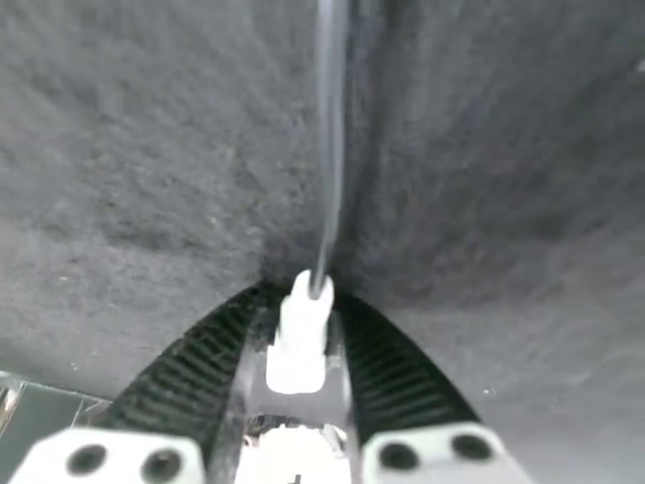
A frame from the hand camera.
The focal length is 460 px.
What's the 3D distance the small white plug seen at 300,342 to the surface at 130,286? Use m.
0.053 m
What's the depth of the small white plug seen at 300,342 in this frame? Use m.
0.120 m
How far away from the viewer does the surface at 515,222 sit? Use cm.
8.1 cm
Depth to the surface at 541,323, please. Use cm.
10.6 cm
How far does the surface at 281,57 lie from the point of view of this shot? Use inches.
2.5 in
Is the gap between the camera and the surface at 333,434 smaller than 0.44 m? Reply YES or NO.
YES
